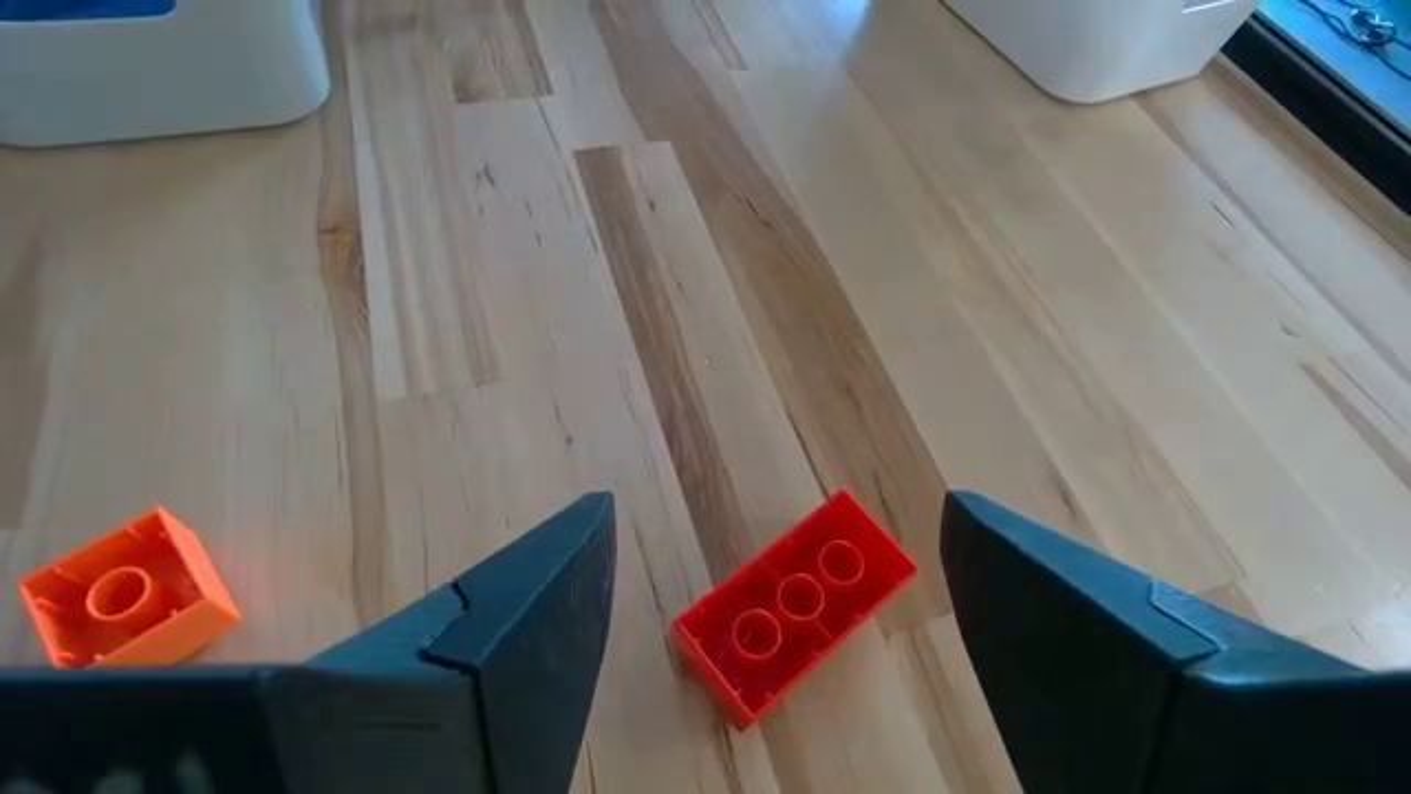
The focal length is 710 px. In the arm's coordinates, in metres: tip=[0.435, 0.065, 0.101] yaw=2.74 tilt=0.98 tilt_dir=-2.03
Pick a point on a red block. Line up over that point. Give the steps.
Red block: at (772, 620)
Where the gripper would land: (731, 671)
Error right in the image ≈ 0.011 m
Error up in the image ≈ 0.012 m
Image right, in the arm's axes = (cos(yaw), sin(yaw)) = (cos(2.74), sin(2.74)) = (-0.920, 0.391)
Image up, in the arm's axes = (-sin(yaw), cos(yaw)) = (-0.391, -0.920)
Move = error right × image right + error up × image up = 0.011 × (-0.920, 0.391) + 0.012 × (-0.391, -0.920) = (-0.015, -0.007) m
Target = tip + move = (0.435, 0.065) + (-0.015, -0.007) = (0.420, 0.058) m
Length of the move = √((-0.015)² + (-0.007)²) = 0.017 m
Lined up already (within 0.02 m)? 0.017 < 0.02, so yes
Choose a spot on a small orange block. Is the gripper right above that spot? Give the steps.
Small orange block: at (128, 605)
Where the gripper would land: (731, 671)
Error right in the image ≈ -0.151 m
Error up in the image ≈ 0.011 m
Image right, in the arm's axes = (cos(yaw), sin(yaw)) = (cos(2.74), sin(2.74)) = (-0.920, 0.391)
Image up, in the arm's axes = (-sin(yaw), cos(yaw)) = (-0.391, -0.920)
Move = error right × image right + error up × image up = -0.151 × (-0.920, 0.391) + 0.011 × (-0.391, -0.920) = (0.135, -0.069) m
Target = tip + move = (0.435, 0.065) + (0.135, -0.069) = (0.570, -0.004) m
Length of the move = √(0.135² + (-0.069)²) = 0.152 m
Lined up (within 0.02 m)? 0.152 ≥ 0.02, so no
